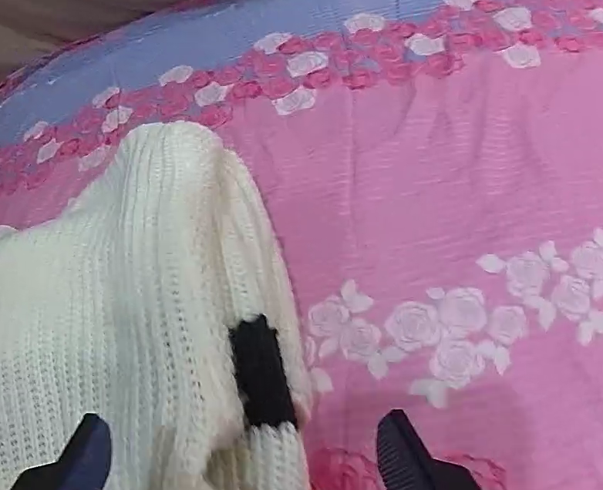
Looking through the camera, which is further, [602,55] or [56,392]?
[602,55]

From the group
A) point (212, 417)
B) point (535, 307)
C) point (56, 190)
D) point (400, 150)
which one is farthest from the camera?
point (56, 190)

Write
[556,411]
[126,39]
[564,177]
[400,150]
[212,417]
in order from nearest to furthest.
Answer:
[212,417]
[556,411]
[564,177]
[400,150]
[126,39]

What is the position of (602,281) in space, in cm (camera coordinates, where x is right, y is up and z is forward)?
(15.9, -1.4, 21.3)

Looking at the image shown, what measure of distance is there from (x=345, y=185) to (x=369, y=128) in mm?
55

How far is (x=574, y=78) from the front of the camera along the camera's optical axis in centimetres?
30.6

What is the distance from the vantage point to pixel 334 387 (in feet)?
0.72

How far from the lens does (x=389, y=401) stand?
0.685ft

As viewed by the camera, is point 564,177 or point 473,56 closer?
point 564,177

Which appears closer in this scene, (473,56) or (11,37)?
(473,56)

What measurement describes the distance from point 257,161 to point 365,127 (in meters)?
0.08

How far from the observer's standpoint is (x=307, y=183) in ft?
1.00

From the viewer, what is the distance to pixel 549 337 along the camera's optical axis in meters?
0.21

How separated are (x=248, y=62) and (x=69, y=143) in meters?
0.20

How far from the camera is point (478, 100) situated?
31.3 cm

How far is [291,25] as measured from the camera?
0.45m

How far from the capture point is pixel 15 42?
24.72 inches

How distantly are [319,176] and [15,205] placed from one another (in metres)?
0.30

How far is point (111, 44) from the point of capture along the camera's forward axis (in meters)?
0.59

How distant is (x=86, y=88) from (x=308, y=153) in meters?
0.34

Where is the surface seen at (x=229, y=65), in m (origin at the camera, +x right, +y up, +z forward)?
(-0.065, 0.175, 0.432)

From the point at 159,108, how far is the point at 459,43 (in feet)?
0.91

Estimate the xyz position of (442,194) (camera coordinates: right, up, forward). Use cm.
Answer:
(8.3, 3.1, 27.3)
